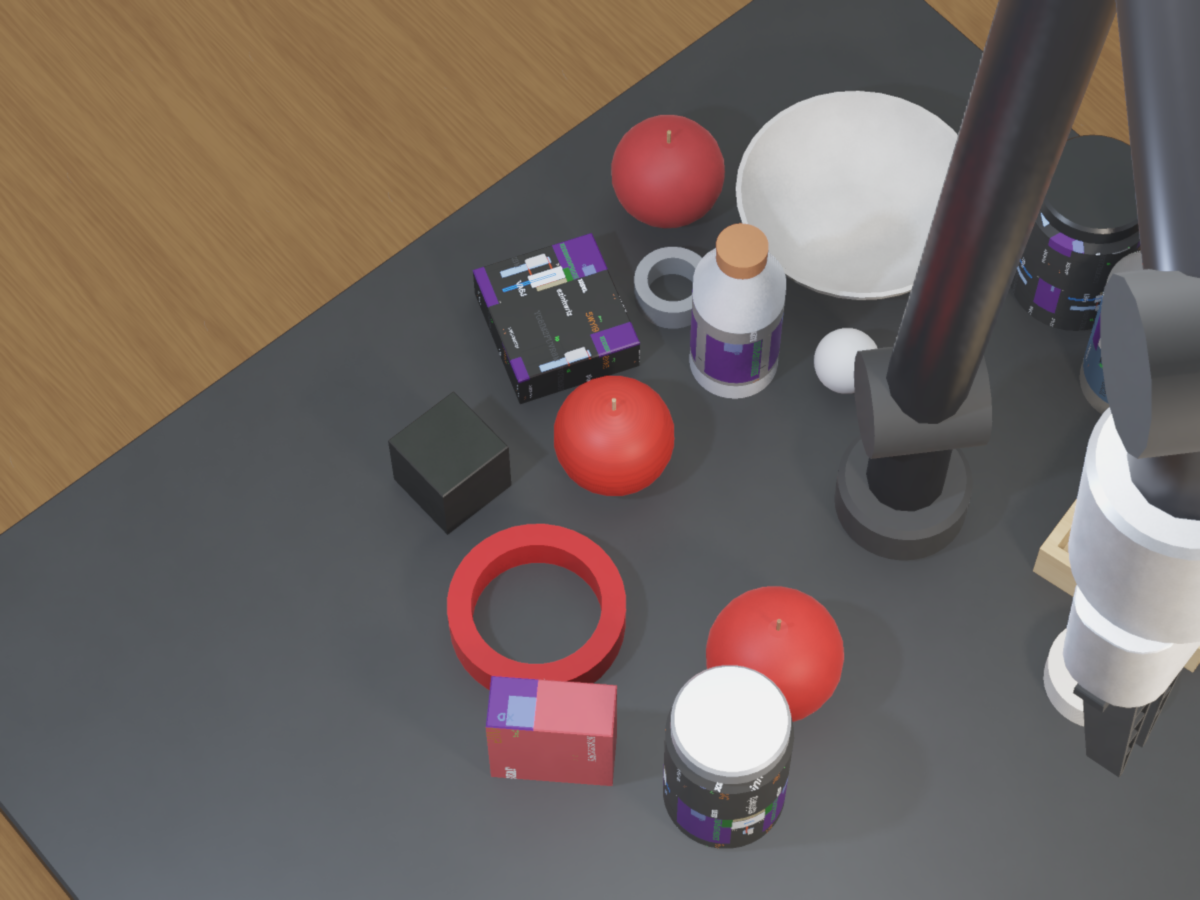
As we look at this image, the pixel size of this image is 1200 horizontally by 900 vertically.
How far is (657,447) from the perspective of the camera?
1.57m

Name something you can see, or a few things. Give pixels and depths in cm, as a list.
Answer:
- bottle (737, 314): 156.3 cm

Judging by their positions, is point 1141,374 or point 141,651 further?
point 141,651

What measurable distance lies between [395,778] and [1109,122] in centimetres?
129.3

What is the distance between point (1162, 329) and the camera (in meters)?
0.84

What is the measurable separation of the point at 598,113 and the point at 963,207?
55.2cm

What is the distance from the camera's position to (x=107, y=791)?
1.53m

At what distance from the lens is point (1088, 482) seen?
0.94 meters

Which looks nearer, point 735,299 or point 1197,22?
point 1197,22

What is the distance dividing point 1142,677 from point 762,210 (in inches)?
29.27

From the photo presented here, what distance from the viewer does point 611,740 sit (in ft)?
4.81

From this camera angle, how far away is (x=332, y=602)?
1.58 meters

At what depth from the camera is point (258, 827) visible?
151.5 cm

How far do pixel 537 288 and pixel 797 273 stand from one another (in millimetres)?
162

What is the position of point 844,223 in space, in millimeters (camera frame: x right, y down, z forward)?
(154, -143, 1700)

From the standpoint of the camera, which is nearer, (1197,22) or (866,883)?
(1197,22)

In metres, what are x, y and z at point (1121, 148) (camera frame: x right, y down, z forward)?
(0.309, -0.178, 1.594)

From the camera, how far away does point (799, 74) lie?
69.29 inches
